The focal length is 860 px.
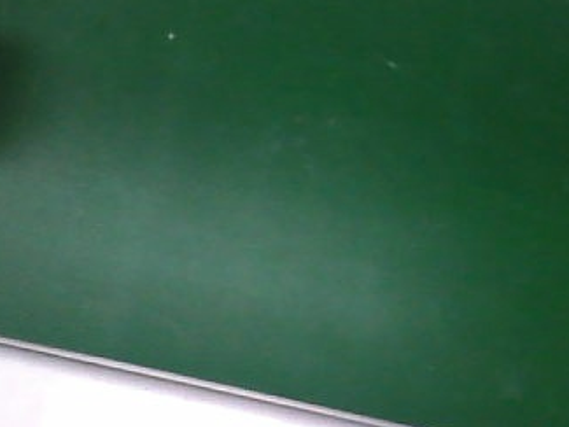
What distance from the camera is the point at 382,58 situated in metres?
0.244

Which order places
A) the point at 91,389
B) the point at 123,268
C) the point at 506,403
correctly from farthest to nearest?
1. the point at 91,389
2. the point at 123,268
3. the point at 506,403

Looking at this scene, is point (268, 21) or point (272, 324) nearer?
point (272, 324)

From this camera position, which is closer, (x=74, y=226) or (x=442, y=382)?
(x=442, y=382)

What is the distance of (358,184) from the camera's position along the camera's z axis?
0.236 metres

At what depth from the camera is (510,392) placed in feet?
0.710

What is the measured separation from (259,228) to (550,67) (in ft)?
0.297

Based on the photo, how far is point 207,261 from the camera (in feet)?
0.769

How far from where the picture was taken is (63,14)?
258 mm

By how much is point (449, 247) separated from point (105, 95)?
4.18 inches

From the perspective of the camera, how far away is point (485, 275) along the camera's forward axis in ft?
0.740

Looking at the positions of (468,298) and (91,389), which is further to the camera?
(91,389)

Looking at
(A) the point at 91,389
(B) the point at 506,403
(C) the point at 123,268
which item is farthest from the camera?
(A) the point at 91,389

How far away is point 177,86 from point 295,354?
0.084 meters

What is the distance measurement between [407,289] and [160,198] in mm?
73

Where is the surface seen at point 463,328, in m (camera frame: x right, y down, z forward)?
(0.046, 0.030, 0.222)

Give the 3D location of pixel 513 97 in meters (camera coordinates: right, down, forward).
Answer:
(0.062, -0.032, 0.238)

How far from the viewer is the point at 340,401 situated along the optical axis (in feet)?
0.724

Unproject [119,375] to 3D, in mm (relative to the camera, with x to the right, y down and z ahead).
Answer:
(-58, 57, 299)

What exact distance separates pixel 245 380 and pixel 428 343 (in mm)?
49

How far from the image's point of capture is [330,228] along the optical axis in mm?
233

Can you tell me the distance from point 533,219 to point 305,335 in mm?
68

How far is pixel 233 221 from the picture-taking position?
23.7 centimetres
